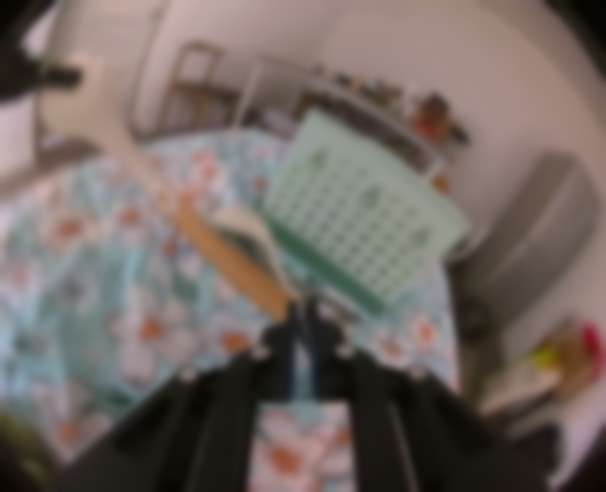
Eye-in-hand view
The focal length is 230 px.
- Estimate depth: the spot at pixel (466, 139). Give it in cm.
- Along the camera's viewing axis, the spot at pixel (466, 139) is 146.1 cm out.
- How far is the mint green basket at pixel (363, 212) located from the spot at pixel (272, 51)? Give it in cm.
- The straight-line distance between the mint green basket at pixel (363, 212) and the spot at pixel (272, 51) is 219.9 cm.
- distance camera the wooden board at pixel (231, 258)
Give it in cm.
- The camera sees the wooden board at pixel (231, 258) at a depth of 21.1 cm.
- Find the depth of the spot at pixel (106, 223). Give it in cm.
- The camera sees the spot at pixel (106, 223) at a depth of 16.8 cm.
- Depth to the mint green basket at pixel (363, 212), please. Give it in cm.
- From where the picture was taken, the mint green basket at pixel (363, 212) is about 21.6 cm away.
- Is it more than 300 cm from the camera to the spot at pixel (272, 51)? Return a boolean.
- false
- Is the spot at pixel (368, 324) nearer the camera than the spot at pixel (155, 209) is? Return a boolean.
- false
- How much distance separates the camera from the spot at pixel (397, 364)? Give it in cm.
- The depth of the spot at pixel (397, 364) is 20.9 cm.
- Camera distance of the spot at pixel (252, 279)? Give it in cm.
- From the viewpoint of this photo, the spot at pixel (252, 279) is 20.8 cm away.
